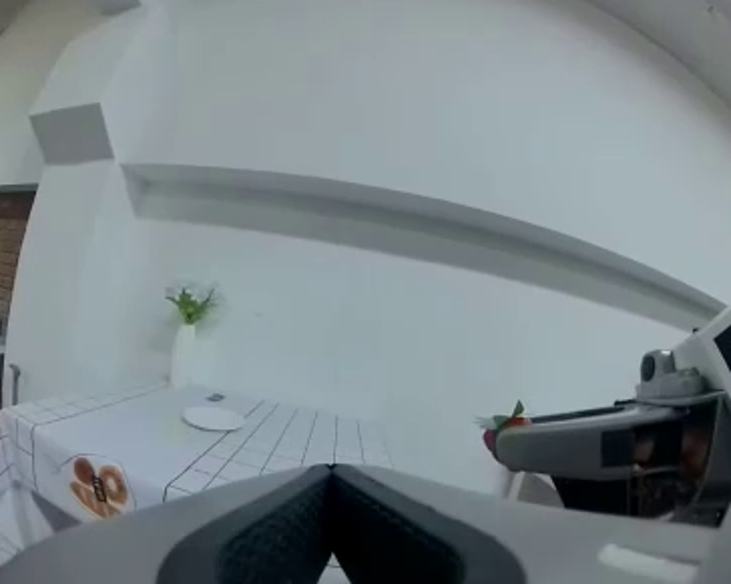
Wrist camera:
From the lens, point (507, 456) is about 14.8 cm away.
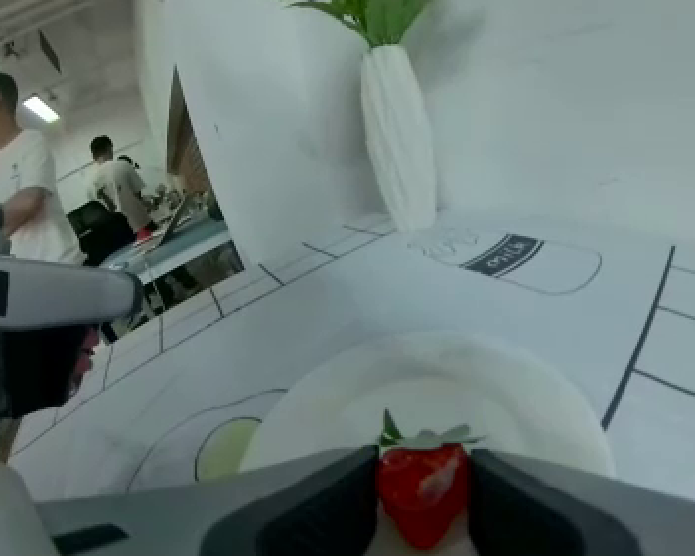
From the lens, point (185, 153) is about 266.0 cm away.
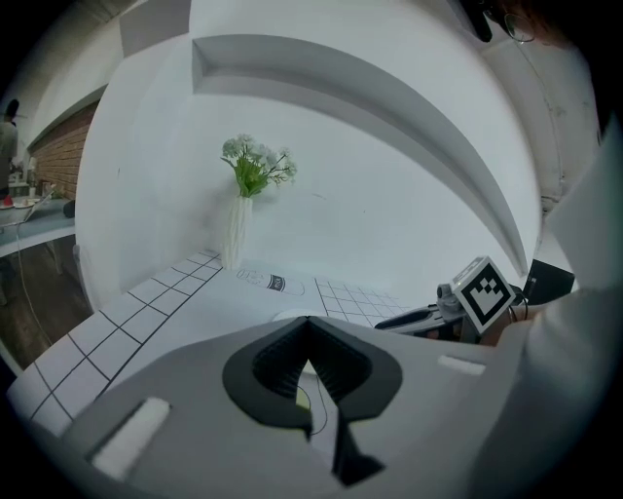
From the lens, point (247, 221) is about 38.6 cm away.
